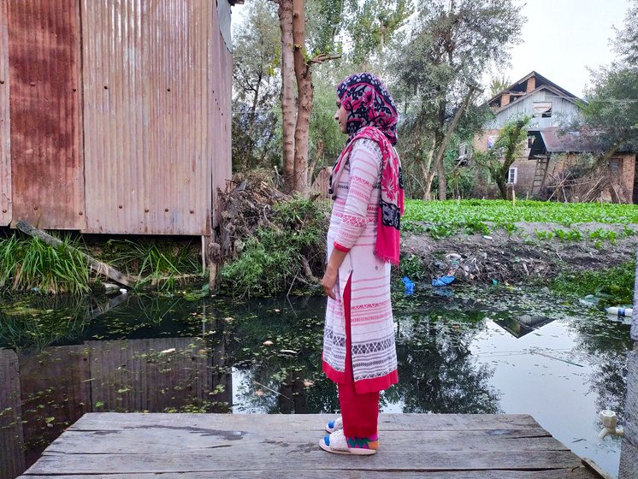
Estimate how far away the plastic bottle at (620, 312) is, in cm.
568.4
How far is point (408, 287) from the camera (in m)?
6.898
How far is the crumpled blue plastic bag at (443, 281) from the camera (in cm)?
726.2
